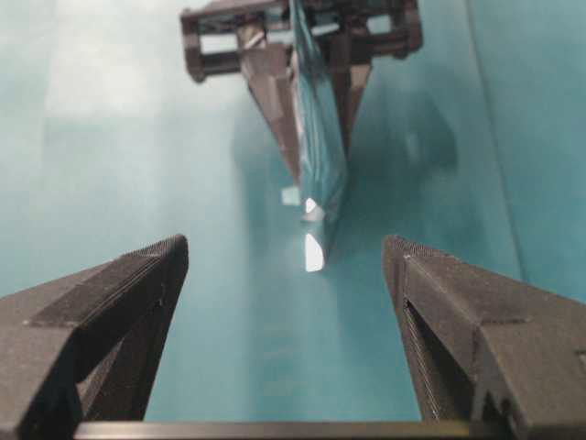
| distance from camera to the surface at (x=117, y=285) | 11.3 centimetres |
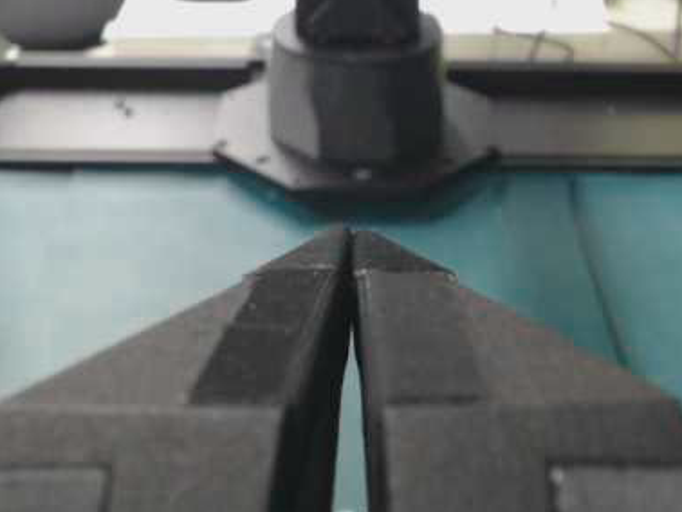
| distance from camera to the surface at (x=174, y=395) | 9.5 centimetres |
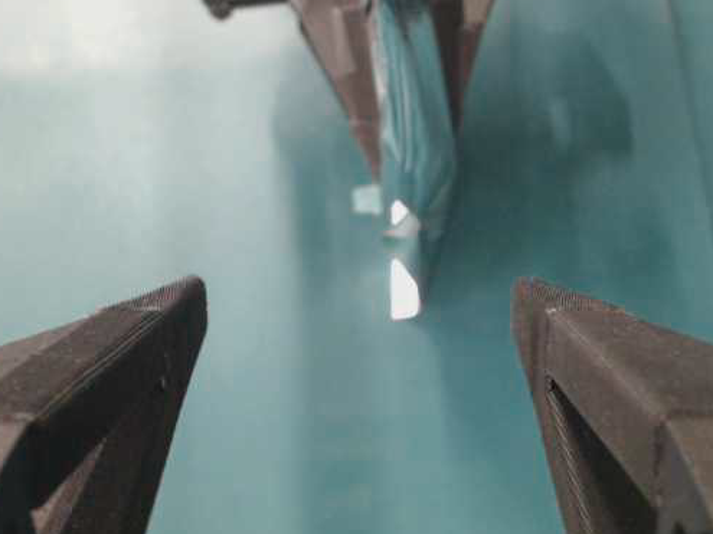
| distance from camera to the surface at (x=92, y=458) | 12.6 centimetres |
